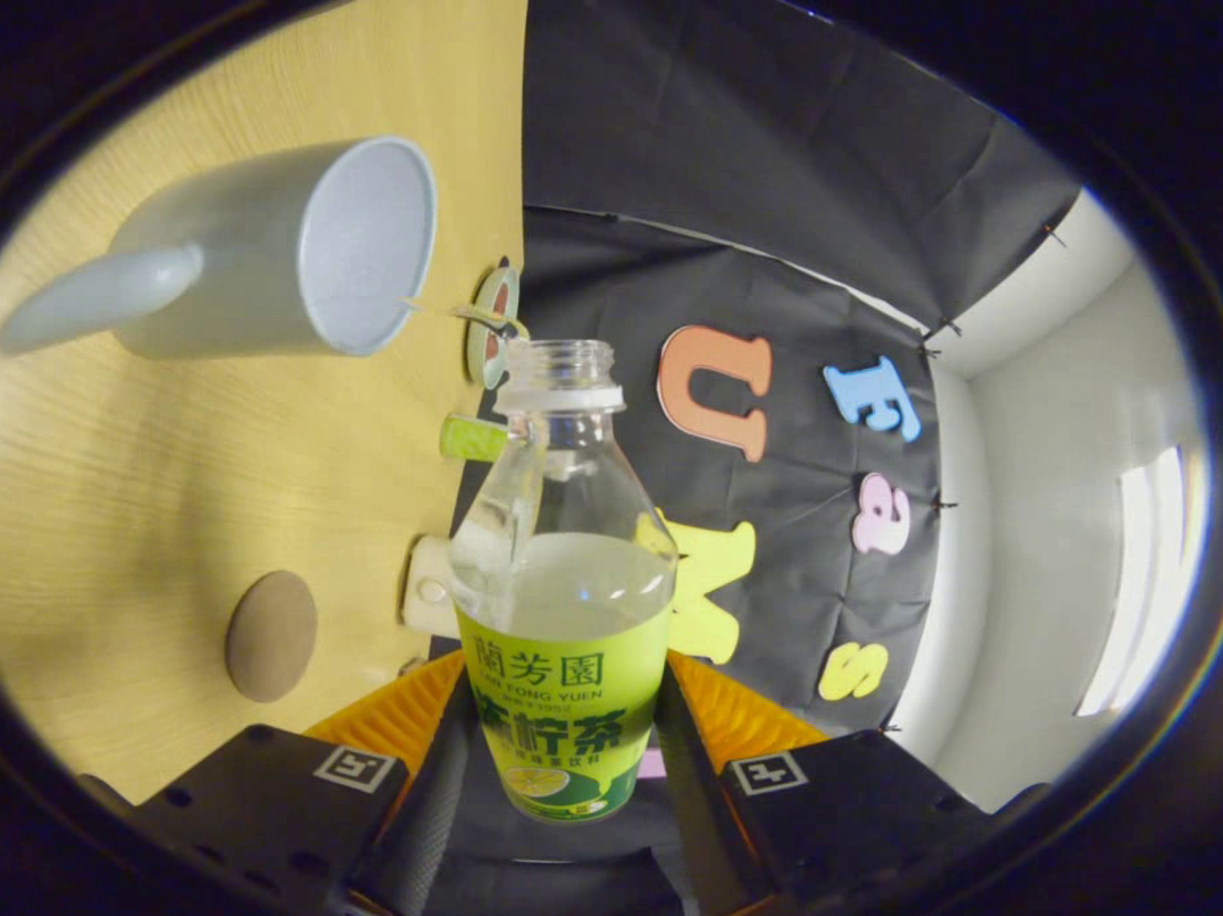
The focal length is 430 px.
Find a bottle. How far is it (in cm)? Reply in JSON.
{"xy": [565, 553], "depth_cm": 9.5}
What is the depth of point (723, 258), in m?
0.879
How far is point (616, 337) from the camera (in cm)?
83.1
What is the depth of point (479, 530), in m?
0.102
